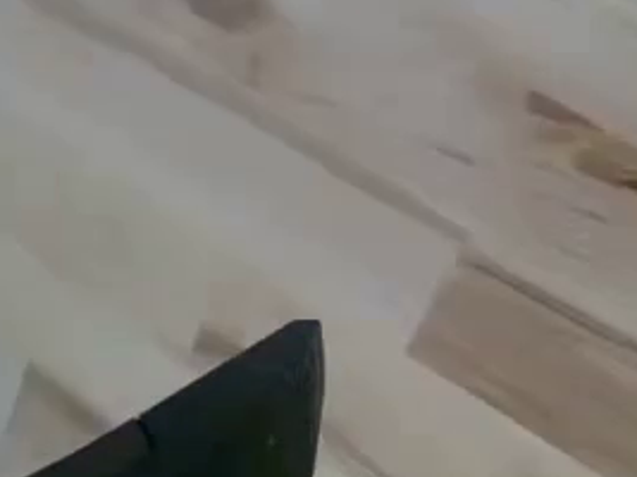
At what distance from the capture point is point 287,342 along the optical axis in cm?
10.1

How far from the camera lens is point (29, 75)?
27.1cm

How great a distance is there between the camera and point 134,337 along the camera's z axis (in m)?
0.280

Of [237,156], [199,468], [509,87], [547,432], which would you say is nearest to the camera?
[199,468]

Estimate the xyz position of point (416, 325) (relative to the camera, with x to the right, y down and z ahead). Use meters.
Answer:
(0.030, 0.026, 0.232)

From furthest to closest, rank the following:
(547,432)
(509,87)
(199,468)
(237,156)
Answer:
(237,156) > (547,432) > (509,87) > (199,468)

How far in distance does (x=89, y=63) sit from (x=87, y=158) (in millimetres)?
31

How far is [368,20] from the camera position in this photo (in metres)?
0.215

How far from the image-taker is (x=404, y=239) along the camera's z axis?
22.7cm

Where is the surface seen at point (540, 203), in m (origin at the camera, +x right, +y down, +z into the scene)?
(0.061, -0.010, 0.206)

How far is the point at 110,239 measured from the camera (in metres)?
0.274

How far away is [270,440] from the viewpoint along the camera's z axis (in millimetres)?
87

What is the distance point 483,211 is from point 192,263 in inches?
3.94

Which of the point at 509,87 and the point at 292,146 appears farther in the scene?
the point at 292,146

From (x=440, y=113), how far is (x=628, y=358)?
8.7 cm

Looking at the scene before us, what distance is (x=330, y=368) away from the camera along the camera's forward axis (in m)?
0.250

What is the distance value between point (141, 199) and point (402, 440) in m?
0.115

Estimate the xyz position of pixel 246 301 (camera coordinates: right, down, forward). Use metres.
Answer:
(-0.022, 0.020, 0.256)

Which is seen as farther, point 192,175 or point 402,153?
point 192,175

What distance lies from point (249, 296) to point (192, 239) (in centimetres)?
2.6

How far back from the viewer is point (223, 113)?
24.3cm
